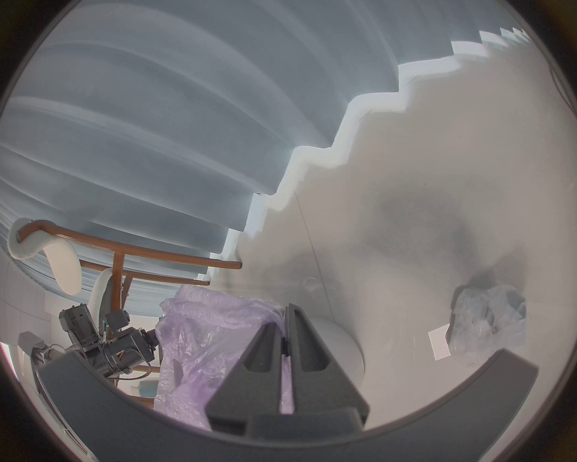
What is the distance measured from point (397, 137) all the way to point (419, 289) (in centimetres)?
28.8

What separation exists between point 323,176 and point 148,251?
516 mm

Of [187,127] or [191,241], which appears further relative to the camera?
[191,241]

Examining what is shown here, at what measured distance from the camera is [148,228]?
45.2cm

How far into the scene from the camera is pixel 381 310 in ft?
0.704

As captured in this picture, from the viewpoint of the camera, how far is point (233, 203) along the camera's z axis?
0.515m

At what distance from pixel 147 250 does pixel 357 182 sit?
1.852 ft

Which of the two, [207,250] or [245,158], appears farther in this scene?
[207,250]

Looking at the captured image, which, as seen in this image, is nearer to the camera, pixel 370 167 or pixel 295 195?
pixel 370 167

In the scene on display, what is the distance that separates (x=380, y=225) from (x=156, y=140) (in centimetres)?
47.6

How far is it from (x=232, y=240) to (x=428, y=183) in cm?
61.5

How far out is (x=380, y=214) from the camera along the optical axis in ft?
0.831

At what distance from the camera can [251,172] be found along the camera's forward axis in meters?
0.402

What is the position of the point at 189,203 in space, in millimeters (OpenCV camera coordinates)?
(-301, -84, 425)

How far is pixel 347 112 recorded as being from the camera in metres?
0.349

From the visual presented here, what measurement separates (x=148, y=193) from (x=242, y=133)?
0.308 metres

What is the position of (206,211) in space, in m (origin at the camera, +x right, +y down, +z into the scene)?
(-0.262, -0.063, 0.468)

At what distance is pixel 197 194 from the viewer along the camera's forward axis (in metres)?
0.433

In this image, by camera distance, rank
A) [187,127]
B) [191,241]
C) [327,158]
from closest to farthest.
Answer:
1. [187,127]
2. [327,158]
3. [191,241]

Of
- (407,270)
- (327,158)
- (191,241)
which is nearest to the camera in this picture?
(407,270)

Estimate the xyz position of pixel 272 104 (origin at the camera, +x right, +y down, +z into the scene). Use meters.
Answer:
(-0.033, -0.263, 0.268)

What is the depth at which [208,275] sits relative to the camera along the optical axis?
72.8cm

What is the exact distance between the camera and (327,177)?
34.9 cm
